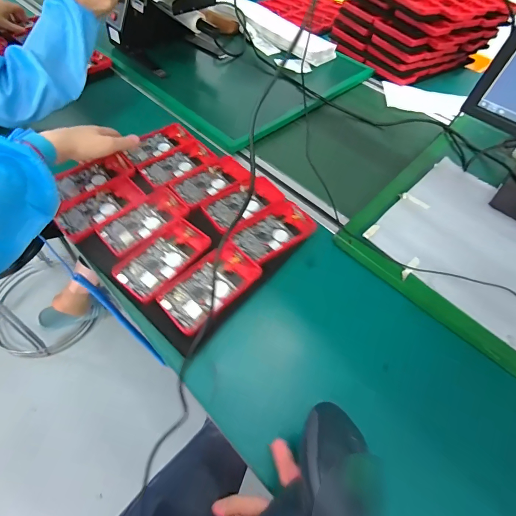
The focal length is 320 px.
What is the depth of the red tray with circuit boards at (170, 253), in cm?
48.0
